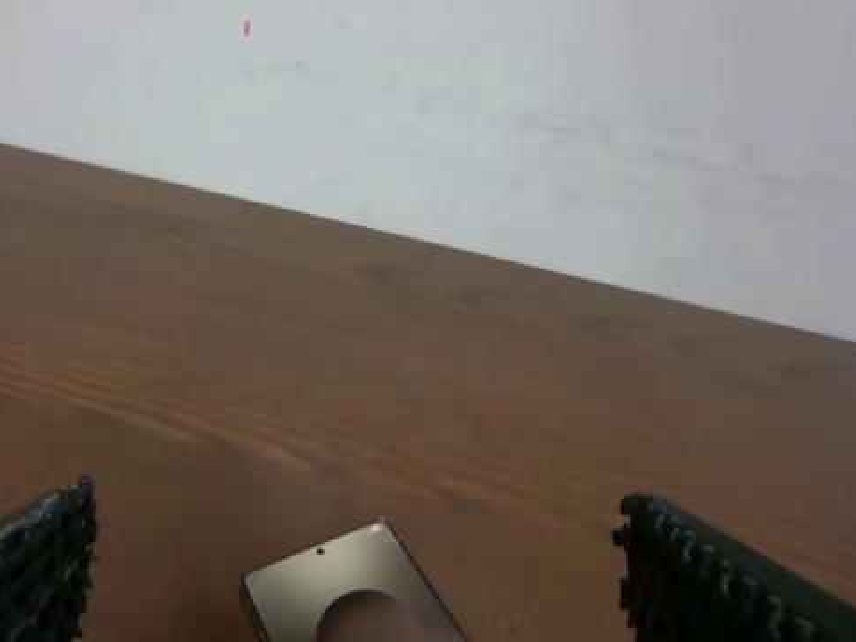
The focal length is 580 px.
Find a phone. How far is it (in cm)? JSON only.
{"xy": [341, 594], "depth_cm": 25.1}
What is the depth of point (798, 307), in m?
0.624
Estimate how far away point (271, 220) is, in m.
0.589
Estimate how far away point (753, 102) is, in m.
0.525
